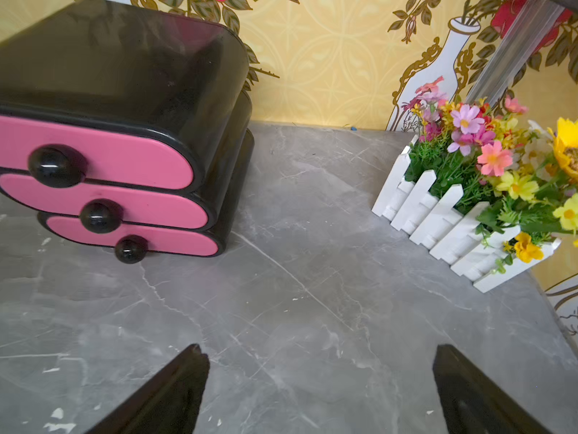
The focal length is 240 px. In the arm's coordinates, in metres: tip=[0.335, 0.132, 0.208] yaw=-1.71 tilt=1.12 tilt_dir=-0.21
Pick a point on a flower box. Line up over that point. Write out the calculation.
Flower box: pixel (447, 221)
Spot straight below the gripper: (288, 393)
Gap right in the picture ≈ 0.200 m
Gap up in the picture ≈ 0.182 m
Picture right, in the arm's axes = (cos(yaw), sin(yaw)) = (cos(-1.71), sin(-1.71)) = (-0.139, -0.990)
Picture up, in the arm's axes = (-sin(yaw), cos(yaw)) = (0.990, -0.139)
Move = gap right × picture right + gap up × picture up = 0.200 × (-0.139, -0.990) + 0.182 × (0.990, -0.139) = (0.152, -0.223) m
Goal = tip + move = (0.335, 0.132) + (0.152, -0.223) = (0.487, -0.091) m
Distance to move = √(0.152² + (-0.223)²) = 0.270 m
Lined up to begin with (within 0.02 m)? 0.270 ≥ 0.02, so no
